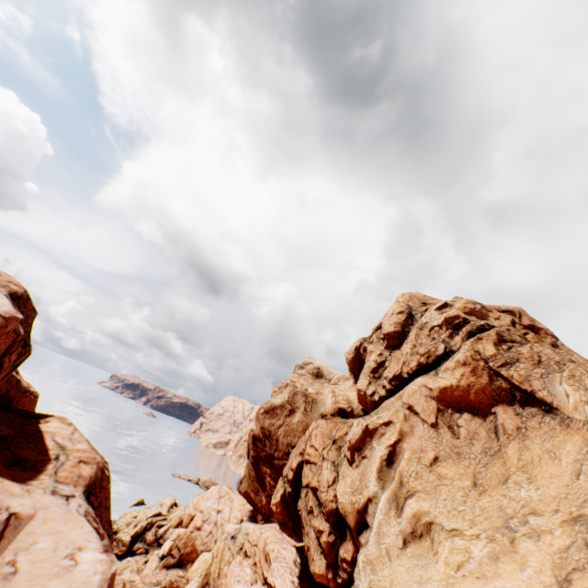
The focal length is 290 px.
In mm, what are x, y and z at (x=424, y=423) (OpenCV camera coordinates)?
(7494, 7389, 16828)

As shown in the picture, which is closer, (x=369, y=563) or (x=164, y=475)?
(x=369, y=563)

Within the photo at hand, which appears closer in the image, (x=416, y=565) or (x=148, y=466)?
(x=416, y=565)

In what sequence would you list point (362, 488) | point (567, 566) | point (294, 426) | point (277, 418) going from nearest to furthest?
point (567, 566) → point (362, 488) → point (294, 426) → point (277, 418)

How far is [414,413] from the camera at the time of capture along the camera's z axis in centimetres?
1723

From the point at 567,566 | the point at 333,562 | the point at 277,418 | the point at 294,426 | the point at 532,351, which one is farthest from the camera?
the point at 277,418

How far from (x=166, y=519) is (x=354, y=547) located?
37976 mm

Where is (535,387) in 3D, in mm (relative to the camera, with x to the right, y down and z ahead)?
(14317, 5536, 17453)

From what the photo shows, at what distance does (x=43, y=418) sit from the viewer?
21234 mm

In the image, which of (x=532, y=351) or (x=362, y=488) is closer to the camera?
(x=362, y=488)

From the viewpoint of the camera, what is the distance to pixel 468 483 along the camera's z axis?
13.9 m

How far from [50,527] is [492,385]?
79.9 ft

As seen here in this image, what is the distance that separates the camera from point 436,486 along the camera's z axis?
1379 cm

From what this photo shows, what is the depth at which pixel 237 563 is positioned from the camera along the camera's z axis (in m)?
26.9

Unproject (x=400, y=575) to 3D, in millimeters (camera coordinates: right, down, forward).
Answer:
(3936, 10446, 10906)

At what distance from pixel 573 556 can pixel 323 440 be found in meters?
12.7

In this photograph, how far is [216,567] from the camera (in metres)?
32.1

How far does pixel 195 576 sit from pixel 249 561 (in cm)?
1264

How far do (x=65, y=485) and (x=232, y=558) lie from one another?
23.2 meters

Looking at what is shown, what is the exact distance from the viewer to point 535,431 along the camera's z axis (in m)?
15.9

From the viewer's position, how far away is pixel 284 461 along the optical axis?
30906 mm

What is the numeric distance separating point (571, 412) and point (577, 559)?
343 inches

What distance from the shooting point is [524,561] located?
34.6 feet
